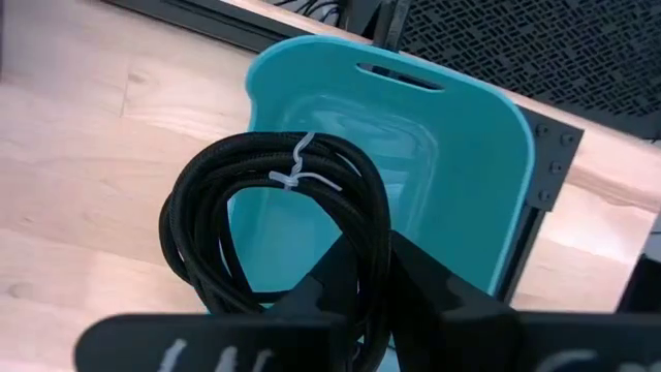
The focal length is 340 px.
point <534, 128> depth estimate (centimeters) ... 21.5
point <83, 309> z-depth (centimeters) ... 23.2
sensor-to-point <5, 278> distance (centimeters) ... 22.4
